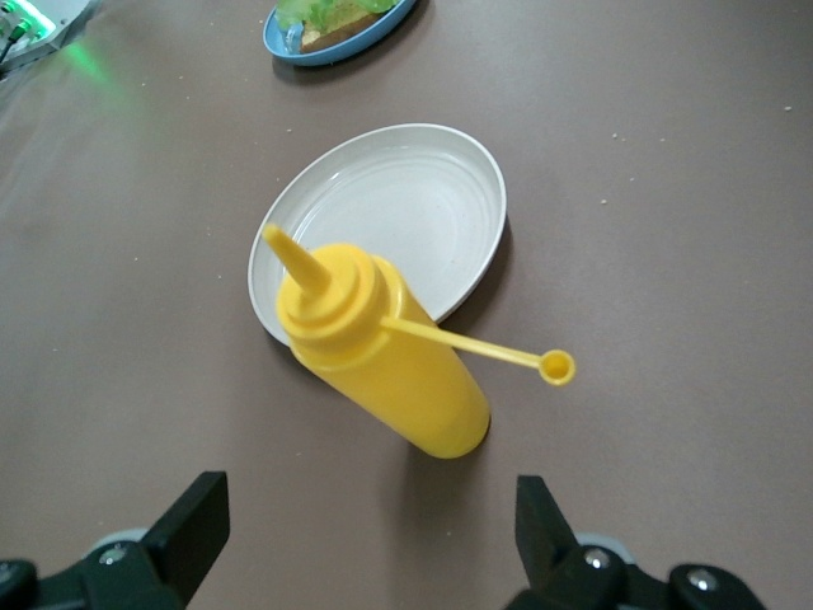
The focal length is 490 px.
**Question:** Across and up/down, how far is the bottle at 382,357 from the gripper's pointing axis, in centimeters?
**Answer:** 0.2 centimeters to the right, then 4.2 centimeters up

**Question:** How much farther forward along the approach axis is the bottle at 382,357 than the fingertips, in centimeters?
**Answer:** 0.8 centimeters

